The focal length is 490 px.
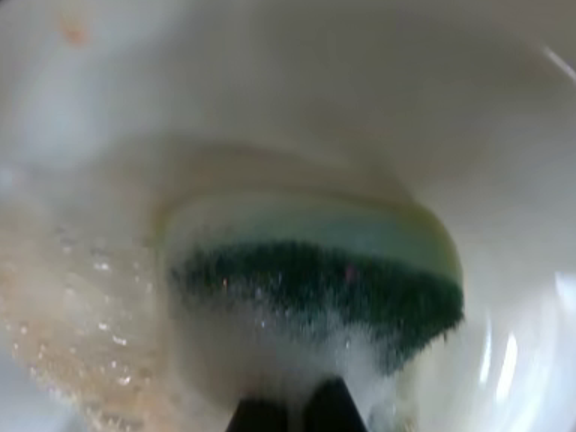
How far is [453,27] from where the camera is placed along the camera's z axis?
10.9cm

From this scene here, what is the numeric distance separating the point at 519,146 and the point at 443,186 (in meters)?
0.022

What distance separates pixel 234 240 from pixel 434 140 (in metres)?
0.052

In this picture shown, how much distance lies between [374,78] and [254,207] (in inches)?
1.56

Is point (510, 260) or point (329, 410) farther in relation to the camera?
point (510, 260)

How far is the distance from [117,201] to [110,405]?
1.74 inches

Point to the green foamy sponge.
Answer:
(323, 288)

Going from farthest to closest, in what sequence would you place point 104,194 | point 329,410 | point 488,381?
point 488,381 > point 104,194 > point 329,410

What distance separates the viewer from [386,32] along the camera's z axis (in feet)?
0.351

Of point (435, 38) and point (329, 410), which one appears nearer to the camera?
point (329, 410)

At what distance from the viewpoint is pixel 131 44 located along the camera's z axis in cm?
9.9

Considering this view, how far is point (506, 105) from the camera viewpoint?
0.379 feet

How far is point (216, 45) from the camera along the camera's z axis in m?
0.102

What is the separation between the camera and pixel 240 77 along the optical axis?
104 mm

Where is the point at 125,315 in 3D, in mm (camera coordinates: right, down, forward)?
(-35, 21, 106)

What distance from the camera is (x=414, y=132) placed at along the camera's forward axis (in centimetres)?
11.3

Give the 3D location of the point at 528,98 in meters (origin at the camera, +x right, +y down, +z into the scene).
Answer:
(0.059, -0.029, 0.116)

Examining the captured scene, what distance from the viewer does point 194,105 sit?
0.104 metres
